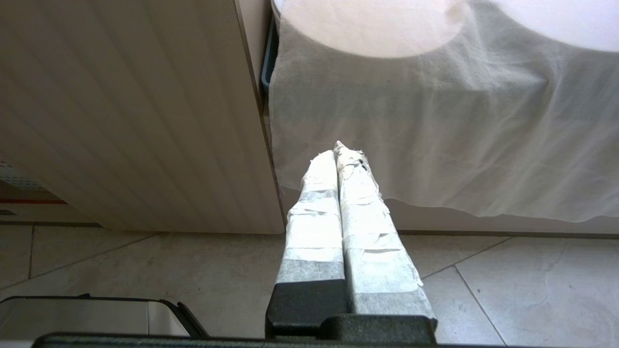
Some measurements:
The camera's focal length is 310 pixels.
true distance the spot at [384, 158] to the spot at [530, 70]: 0.198 meters
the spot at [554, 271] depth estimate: 0.674 meters
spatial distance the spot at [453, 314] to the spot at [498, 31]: 0.541 meters
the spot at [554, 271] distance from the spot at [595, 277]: 0.085 meters
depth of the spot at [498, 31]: 0.361 meters
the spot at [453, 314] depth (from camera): 0.634 meters
